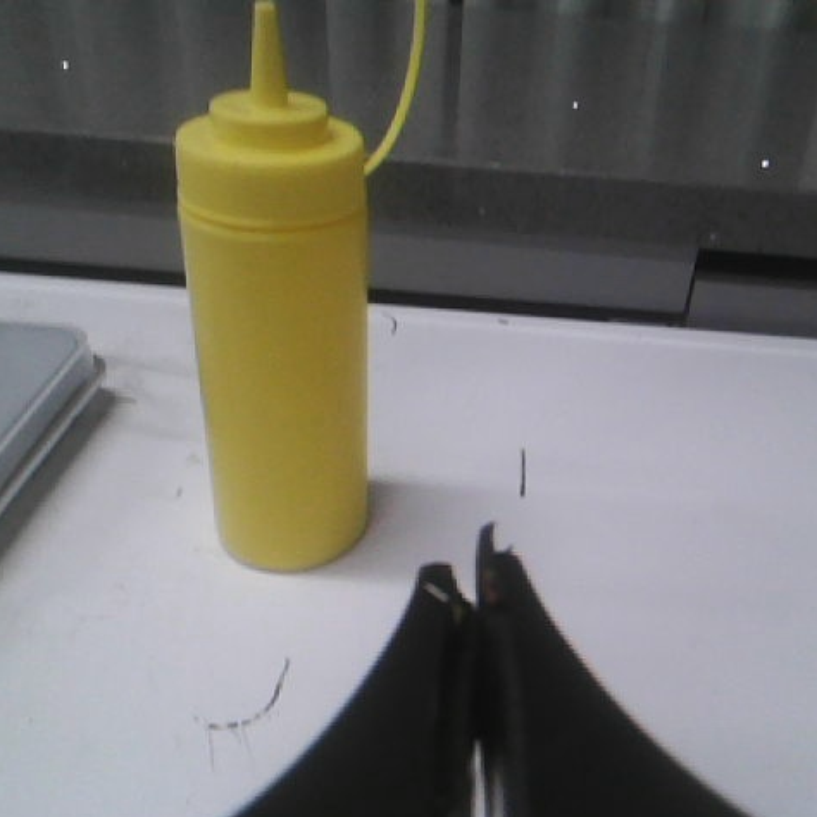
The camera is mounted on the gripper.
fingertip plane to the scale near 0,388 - 25.1 centimetres
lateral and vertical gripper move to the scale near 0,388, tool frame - left 20.3 centimetres, then down 5.8 centimetres
